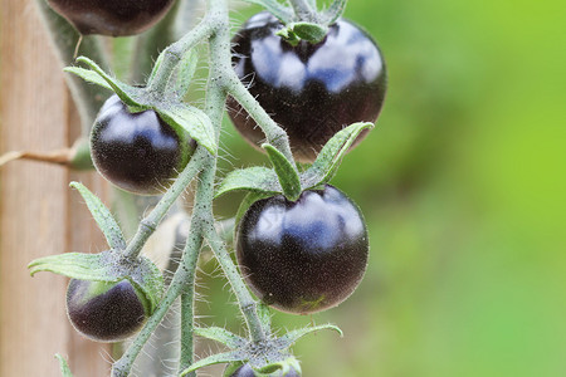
As far as I can tell, the black tomato near (x=307, y=82) is 30.4 centimetres from the camera.
As far as I can tell, the green stem near (x=165, y=204) is 25.7 centimetres from the camera.
The object referred to as the green stem near (x=165, y=204) is roughly 3.0 centimetres long.
The width across the black tomato near (x=307, y=82) works out to 3.9 centimetres.
